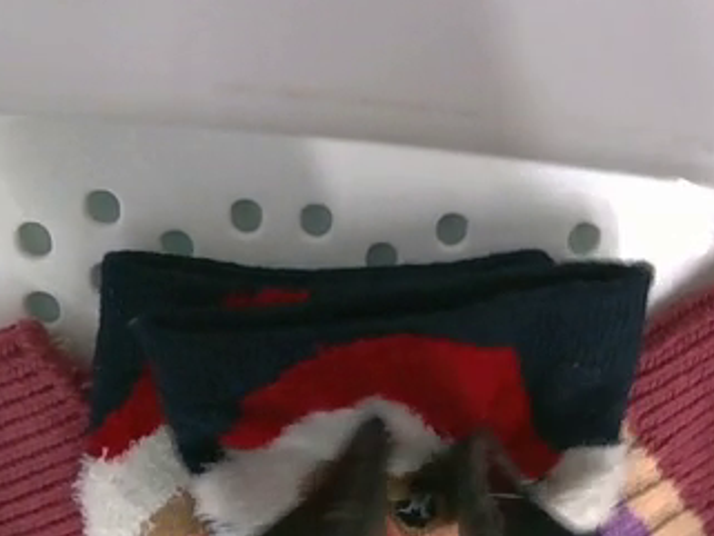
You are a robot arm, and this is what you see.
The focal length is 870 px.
The spot at pixel (621, 401) is how far from the camera in mm? Number only. 129
Please report the distance between the lens and the spot at pixel (425, 159). (Unit: mm) Number only. 133
distance camera the spot at pixel (132, 514)
(Unit: mm) Number only. 143
If I'm looking through this camera, how far away is the spot at pixel (343, 192) in mm? Number only. 135
Give me the depth of the spot at pixel (154, 130). (Unit: mm) Number only. 131
Depth to the spot at pixel (405, 461), please. (Unit: mm) Number only. 132
